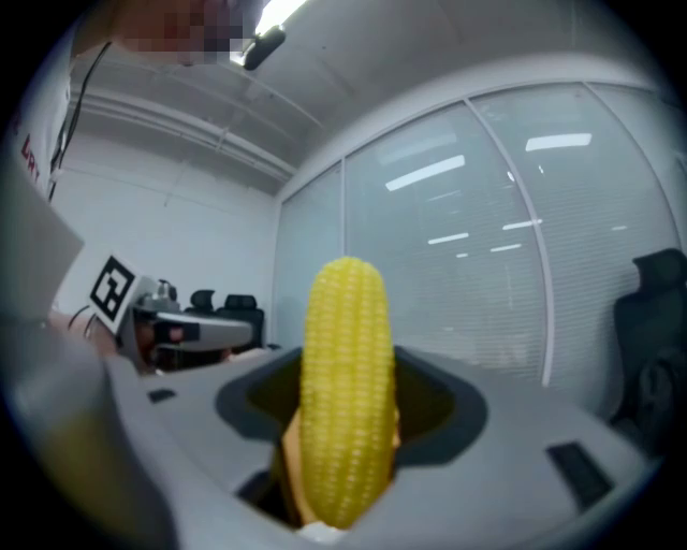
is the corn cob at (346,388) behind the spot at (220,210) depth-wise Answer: Nope.
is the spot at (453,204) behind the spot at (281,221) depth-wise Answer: Nope.
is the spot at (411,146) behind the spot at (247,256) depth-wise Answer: Nope.
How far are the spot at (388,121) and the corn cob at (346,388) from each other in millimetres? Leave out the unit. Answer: 1653
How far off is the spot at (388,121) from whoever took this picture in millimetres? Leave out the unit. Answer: 1040
